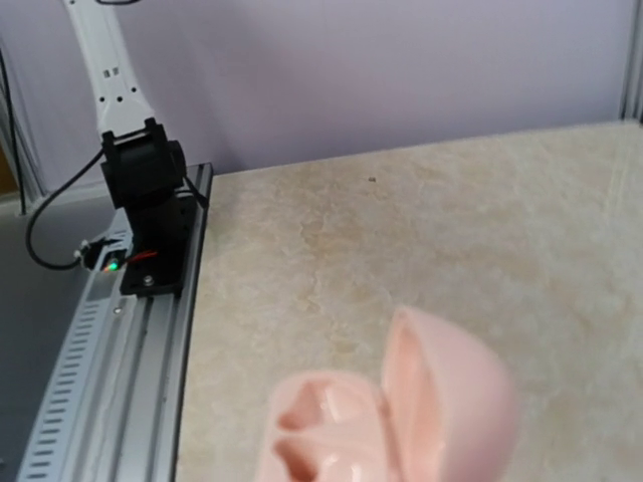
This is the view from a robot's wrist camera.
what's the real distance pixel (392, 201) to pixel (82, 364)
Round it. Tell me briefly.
approx 40 centimetres
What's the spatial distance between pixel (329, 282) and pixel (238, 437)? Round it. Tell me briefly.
Estimated: 19 centimetres.
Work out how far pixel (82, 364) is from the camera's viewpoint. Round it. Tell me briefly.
About 45 centimetres.
